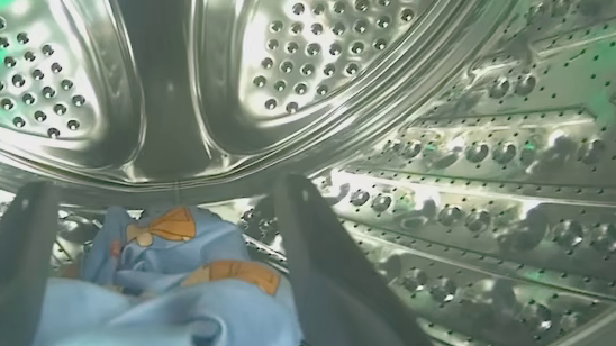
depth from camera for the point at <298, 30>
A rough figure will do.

That's 39 centimetres.

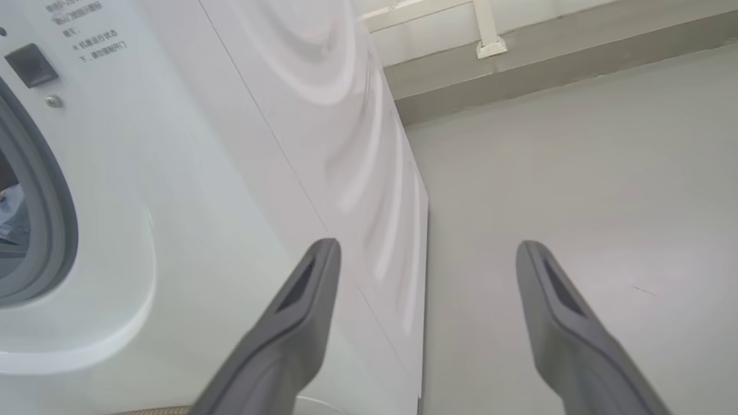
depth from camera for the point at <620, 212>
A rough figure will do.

That's 62 centimetres.

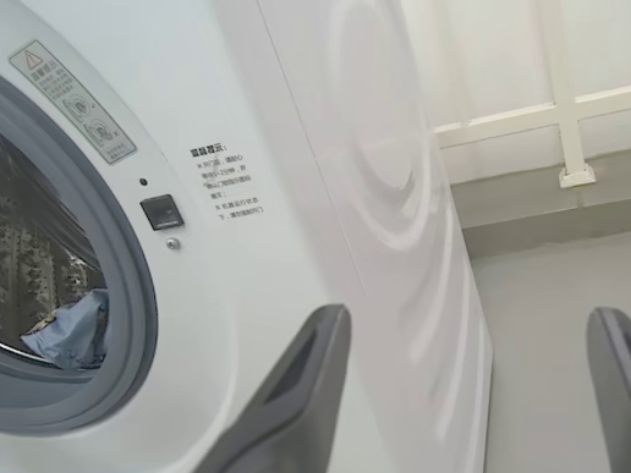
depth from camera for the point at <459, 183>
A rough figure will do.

That's 136 centimetres.

